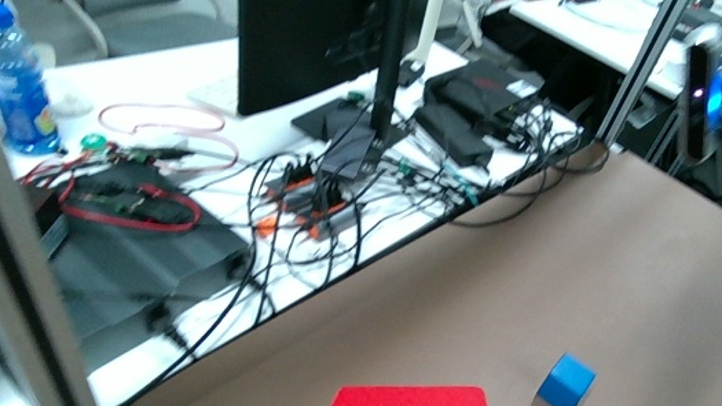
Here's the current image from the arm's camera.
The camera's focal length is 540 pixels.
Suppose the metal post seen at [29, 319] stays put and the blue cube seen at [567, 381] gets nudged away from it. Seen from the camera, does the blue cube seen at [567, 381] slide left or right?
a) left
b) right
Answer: b)
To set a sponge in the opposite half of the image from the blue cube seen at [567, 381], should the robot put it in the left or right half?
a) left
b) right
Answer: a)
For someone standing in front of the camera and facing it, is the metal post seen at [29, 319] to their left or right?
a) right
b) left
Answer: a)
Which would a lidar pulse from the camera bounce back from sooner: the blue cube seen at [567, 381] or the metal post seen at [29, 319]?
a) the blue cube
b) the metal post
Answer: b)
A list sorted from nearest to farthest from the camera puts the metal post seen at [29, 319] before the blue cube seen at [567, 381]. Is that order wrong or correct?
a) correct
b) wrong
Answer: a)
